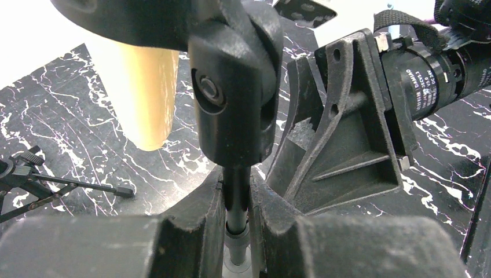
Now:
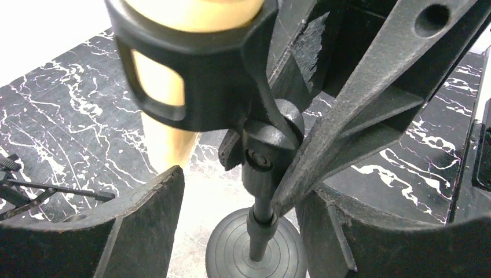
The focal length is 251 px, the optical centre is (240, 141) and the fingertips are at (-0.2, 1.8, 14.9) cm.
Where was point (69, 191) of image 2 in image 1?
[89, 186]
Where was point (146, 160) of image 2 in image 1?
[163, 156]
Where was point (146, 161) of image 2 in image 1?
[163, 157]
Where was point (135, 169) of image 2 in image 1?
[152, 165]
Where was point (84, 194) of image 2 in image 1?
[103, 189]
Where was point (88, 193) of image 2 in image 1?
[107, 188]
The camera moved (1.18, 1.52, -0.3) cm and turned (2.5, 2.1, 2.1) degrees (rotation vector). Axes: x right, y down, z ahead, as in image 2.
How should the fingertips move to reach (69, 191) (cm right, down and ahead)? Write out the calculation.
Match in image 1: (89, 186)
Lens distortion: small
With the camera's turn undone = (89, 186) rotated by (-2.5, -2.1, -2.1) degrees = (77, 204)
Shift in y = 204 − 191 = 13 px
Pixels from centre = 204 − 141 = 63 px
Depth = (focal length × move down − pixels from centre × move ahead) ÷ shift = (251 × 1.52 − 63 × (-0.3)) ÷ 13 = (381.52 − (-18.9)) ÷ 13 = 400.42 ÷ 13 = 30.8 cm
Right of the camera ≈ -21.3 cm
Down from the camera ≈ 6.3 cm
From the fingertips = (right, down, depth) − fingertips = (-21.3, 6.3, 30.8) − (-0.2, 1.8, 14.9) = (-21.1, 4.5, 15.9) cm
Between the fingers? no
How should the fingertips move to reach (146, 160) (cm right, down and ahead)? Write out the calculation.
Match in image 1: (163, 156)
Lens distortion: small, but the point shifts too little to triangulate reliably
Depth ≈ 35.8 cm
Right of the camera = (x − centre x) × depth ÷ focal length = (146 − 240) × 35.8 ÷ 251 = -13.4 cm
Down from the camera = (y − centre y) × depth ÷ focal length = (160 − 141) × 35.8 ÷ 251 = 2.7 cm
From the fingertips = (right, down, depth) − fingertips = (-13.4, 2.7, 35.8) − (-0.2, 1.8, 14.9) = (-13.2, 0.9, 20.9) cm
Between the fingers? no
